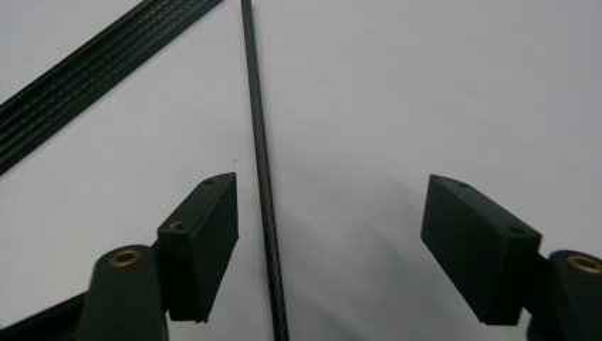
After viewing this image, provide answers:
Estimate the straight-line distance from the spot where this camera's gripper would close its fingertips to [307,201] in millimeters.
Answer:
17

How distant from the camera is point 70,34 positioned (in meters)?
0.174

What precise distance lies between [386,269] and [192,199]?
77 mm

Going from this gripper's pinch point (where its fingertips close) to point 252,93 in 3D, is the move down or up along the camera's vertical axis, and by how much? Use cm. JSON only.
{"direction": "up", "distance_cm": 4.7}

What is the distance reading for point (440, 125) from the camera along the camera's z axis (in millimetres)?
144

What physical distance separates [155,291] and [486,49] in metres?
0.192

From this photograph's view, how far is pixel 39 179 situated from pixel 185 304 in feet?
0.372

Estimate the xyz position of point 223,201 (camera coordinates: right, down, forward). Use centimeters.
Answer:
(-2.1, 0.8, 8.3)

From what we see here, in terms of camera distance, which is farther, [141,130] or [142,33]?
[142,33]

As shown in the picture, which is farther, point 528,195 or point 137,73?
point 137,73

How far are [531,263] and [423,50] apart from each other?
13.3cm

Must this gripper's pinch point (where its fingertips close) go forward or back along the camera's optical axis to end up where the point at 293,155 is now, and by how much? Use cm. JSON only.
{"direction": "forward", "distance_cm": 2.5}

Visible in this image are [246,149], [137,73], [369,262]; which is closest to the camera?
[369,262]

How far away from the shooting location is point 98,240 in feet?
0.398

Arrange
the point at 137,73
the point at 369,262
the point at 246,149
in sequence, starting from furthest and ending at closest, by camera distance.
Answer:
1. the point at 137,73
2. the point at 246,149
3. the point at 369,262

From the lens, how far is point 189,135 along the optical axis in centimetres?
14.3

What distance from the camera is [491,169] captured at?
5.28 inches

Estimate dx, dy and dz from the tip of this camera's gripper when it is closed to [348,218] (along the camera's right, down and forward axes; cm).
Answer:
(1.1, 1.1, 1.3)

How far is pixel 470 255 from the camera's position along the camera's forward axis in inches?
3.01

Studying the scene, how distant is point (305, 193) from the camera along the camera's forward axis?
0.425 feet

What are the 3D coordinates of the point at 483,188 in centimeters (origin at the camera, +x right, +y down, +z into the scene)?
(7.8, 0.7, 13.0)

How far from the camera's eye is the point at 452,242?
8.3 cm

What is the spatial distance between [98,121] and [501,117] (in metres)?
0.194

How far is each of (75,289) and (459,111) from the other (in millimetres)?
179

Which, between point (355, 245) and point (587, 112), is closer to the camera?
point (355, 245)

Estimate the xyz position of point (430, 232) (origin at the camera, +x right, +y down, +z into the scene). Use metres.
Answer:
(0.040, 0.019, 0.094)

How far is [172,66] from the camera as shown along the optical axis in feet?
0.534
